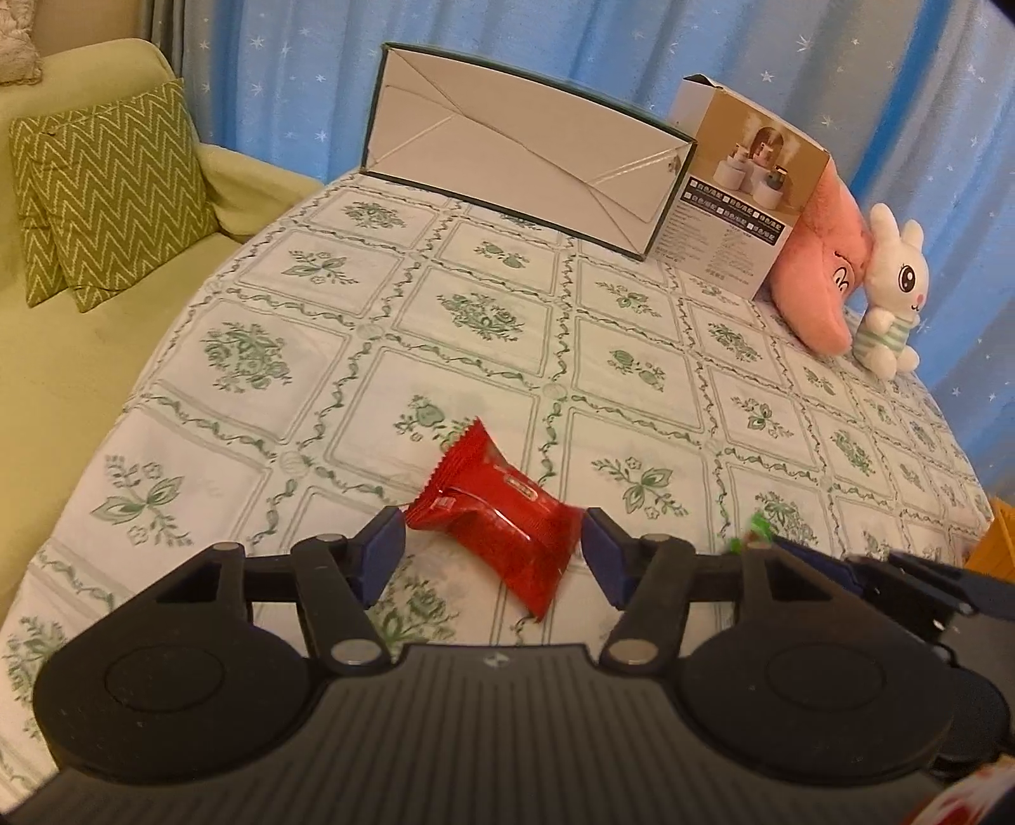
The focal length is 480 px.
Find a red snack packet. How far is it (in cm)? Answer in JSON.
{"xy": [477, 497], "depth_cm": 16.8}
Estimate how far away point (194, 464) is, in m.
0.166
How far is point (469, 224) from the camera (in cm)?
36.5
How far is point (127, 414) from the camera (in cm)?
16.7
